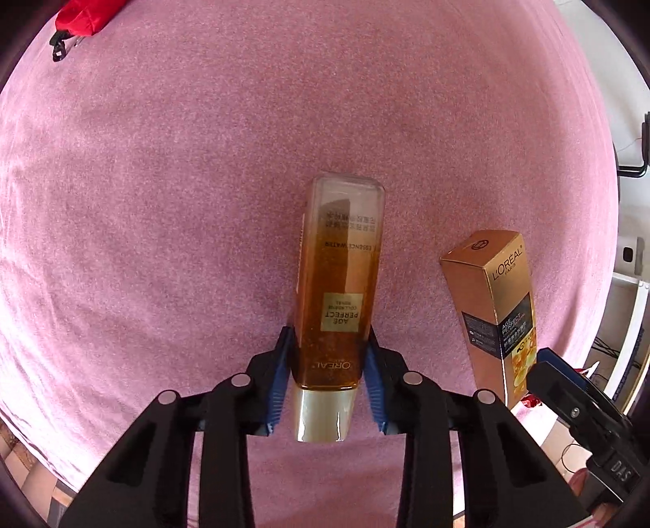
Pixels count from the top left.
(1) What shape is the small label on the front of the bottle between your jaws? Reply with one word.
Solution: Square
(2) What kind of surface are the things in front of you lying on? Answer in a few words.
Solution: A soft pink cloth
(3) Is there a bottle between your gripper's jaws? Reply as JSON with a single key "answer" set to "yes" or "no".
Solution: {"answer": "yes"}
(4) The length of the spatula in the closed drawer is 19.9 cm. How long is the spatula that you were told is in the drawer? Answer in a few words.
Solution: 19.9 cm
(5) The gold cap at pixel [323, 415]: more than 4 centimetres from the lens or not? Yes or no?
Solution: yes
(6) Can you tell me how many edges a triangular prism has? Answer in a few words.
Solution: Nine edges
